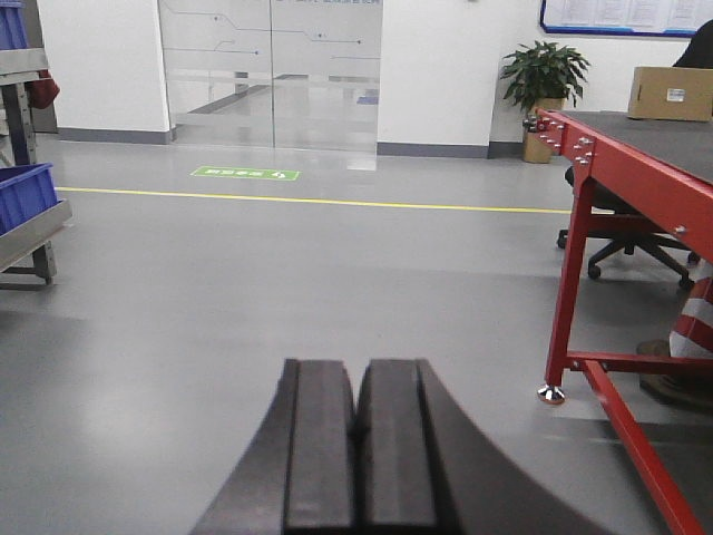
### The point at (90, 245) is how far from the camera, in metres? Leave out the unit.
2.60

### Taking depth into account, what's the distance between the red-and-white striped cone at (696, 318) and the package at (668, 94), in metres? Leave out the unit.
0.66

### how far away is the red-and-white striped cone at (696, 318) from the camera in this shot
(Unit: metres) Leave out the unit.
1.60

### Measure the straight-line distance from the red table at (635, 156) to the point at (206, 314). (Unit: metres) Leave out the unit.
1.48

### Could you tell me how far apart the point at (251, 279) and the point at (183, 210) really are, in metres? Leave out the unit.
1.06

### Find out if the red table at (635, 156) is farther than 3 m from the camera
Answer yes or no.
no

